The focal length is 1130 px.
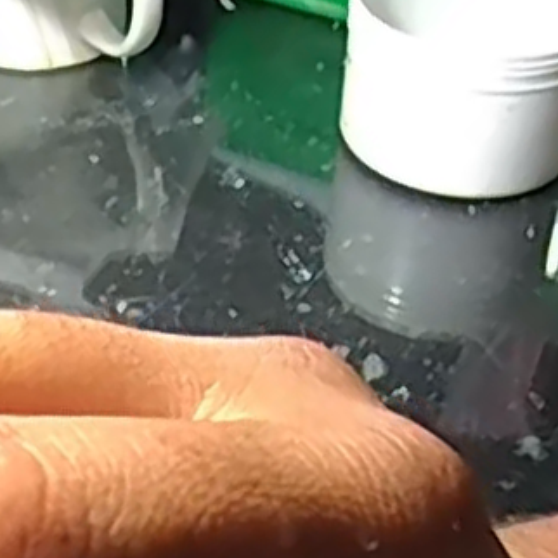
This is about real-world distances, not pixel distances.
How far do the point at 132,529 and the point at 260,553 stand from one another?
0.042 feet

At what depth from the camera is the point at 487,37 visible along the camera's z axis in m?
0.427

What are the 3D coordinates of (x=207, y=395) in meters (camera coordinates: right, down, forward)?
(-0.007, 0.012, 0.118)

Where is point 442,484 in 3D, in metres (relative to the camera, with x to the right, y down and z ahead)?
(0.016, 0.020, 0.111)

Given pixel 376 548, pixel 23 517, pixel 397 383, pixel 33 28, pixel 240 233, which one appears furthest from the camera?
pixel 33 28

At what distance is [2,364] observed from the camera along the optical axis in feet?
0.350

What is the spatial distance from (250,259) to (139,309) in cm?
4.4

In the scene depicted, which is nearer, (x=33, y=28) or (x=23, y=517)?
(x=23, y=517)

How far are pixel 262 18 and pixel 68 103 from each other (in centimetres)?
11.1

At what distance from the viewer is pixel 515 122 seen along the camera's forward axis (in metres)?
0.396

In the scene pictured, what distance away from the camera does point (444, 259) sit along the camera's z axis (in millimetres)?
392

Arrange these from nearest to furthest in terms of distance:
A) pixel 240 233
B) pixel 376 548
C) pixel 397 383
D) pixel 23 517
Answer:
1. pixel 23 517
2. pixel 376 548
3. pixel 397 383
4. pixel 240 233

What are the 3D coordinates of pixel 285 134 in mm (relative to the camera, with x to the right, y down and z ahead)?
(2, -57, 449)

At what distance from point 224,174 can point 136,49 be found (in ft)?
0.246

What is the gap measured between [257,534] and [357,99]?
1.143 ft

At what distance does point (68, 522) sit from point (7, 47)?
1.380 feet

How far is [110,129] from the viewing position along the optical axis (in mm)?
445

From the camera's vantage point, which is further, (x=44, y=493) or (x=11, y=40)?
(x=11, y=40)

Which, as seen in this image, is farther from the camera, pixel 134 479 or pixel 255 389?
pixel 255 389

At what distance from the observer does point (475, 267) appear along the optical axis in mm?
390

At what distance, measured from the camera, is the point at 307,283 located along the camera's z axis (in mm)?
378

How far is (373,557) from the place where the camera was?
103 mm

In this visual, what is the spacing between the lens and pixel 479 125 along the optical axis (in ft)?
1.306
